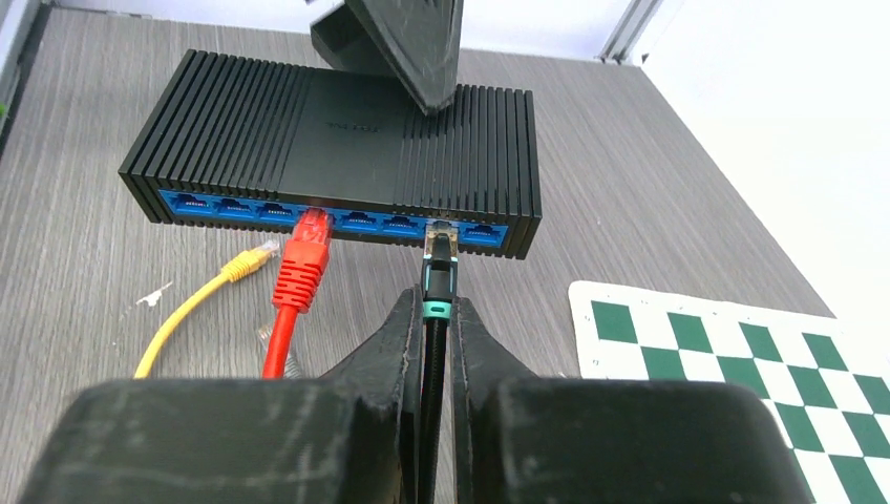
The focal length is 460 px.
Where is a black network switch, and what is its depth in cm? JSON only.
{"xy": [273, 139], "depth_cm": 15.7}
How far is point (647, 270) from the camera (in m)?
0.424
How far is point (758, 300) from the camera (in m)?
0.440
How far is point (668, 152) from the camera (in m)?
0.552
